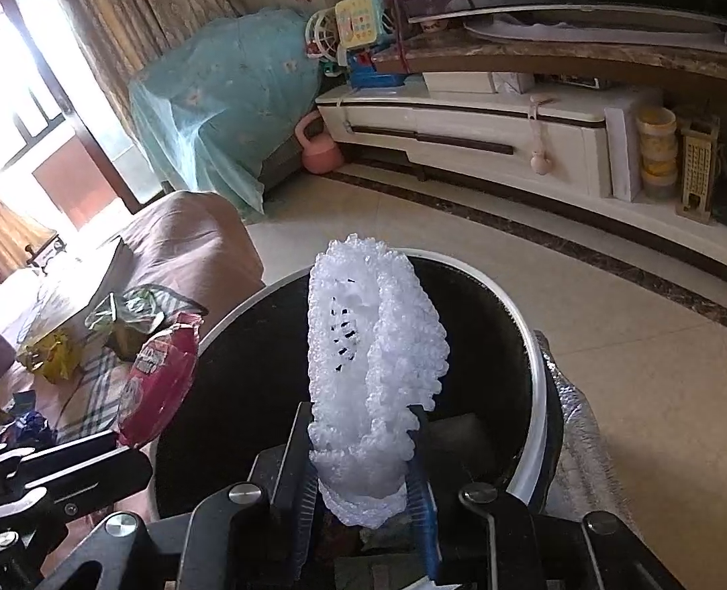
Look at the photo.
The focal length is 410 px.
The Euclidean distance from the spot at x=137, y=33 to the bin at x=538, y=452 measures 2.63 meters.
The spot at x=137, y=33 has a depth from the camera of 1.75 meters.
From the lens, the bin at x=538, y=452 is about 0.13 meters away.
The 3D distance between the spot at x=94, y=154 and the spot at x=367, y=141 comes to 1.78 meters.
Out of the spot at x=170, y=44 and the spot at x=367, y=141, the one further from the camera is the spot at x=170, y=44.
